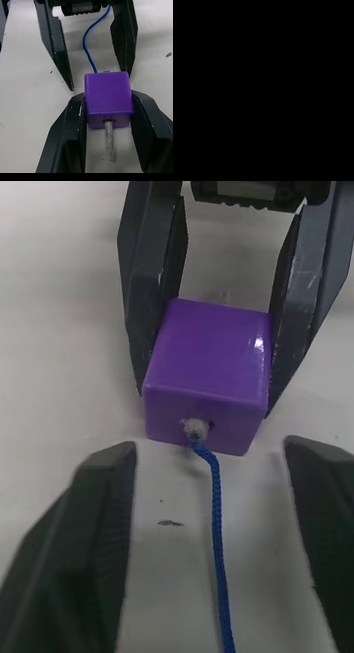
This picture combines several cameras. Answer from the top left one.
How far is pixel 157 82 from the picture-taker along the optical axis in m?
0.108

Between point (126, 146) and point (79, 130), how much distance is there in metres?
0.043

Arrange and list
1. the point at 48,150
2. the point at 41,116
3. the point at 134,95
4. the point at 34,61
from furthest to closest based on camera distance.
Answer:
1. the point at 34,61
2. the point at 41,116
3. the point at 134,95
4. the point at 48,150

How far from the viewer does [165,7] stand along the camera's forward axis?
0.157m

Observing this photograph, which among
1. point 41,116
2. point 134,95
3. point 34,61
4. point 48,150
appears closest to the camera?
point 48,150

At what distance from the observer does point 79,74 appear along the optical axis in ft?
0.395

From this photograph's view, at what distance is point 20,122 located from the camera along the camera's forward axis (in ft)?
0.341

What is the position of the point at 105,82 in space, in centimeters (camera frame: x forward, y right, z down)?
(8.6, 1.1, -0.2)

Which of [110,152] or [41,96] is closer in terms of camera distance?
[110,152]

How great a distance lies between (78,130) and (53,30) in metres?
0.071

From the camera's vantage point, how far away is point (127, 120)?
8.4 centimetres

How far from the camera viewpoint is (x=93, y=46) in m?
0.136

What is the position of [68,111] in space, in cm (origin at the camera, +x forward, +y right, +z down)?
(7.3, -0.9, 1.3)

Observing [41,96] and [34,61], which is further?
[34,61]

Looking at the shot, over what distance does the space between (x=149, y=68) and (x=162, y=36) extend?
0.044m

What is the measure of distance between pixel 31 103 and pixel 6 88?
2.9 centimetres

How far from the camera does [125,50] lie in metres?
0.104

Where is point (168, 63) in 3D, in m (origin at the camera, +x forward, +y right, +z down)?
(0.117, 0.071, -0.020)

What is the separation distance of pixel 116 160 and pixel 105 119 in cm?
2.6

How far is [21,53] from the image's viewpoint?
0.462ft

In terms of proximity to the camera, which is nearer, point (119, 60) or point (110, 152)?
point (110, 152)

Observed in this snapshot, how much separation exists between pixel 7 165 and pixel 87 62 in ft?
0.309

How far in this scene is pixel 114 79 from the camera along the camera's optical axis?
86mm
